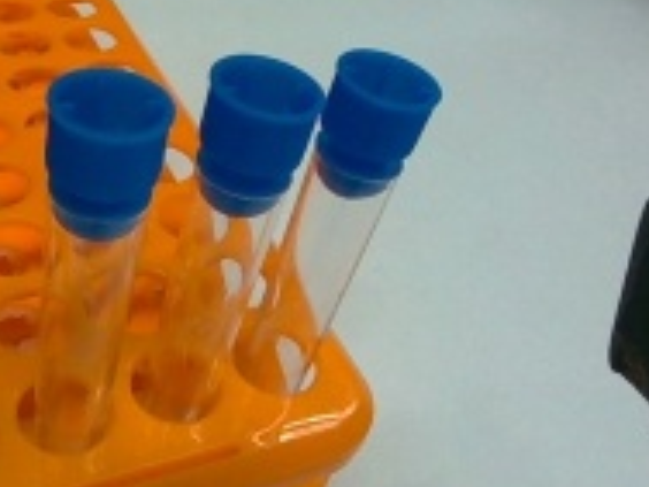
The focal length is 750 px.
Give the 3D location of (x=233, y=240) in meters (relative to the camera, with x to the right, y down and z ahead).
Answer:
(-0.014, -0.001, 0.116)

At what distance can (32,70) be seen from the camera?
0.708 ft

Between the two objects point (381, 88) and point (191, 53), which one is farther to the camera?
point (191, 53)

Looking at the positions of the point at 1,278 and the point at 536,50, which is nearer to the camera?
the point at 1,278

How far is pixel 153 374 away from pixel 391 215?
16.1 centimetres

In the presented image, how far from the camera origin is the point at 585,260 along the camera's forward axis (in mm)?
301

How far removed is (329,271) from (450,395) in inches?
4.30

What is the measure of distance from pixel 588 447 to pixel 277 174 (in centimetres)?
16.5

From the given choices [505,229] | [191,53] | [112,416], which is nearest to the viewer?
[112,416]

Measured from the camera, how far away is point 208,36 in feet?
1.168

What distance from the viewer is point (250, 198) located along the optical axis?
109mm

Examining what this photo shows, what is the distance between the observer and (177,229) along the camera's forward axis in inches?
7.19

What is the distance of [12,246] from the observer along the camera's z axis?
0.164m

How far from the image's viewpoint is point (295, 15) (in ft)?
1.294

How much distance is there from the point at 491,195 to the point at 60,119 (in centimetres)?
25.1

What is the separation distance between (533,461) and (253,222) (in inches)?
5.66

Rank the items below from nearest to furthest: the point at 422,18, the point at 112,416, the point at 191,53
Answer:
the point at 112,416
the point at 191,53
the point at 422,18

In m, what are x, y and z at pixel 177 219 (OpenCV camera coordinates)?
(-0.037, -0.006, 0.185)

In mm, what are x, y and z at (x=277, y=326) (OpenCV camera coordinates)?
(-9, 16, 147)

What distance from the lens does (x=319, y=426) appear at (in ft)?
0.507

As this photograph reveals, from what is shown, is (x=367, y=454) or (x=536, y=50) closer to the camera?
(x=367, y=454)

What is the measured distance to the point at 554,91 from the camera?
1.307ft

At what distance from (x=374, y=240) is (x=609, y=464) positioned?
0.322ft
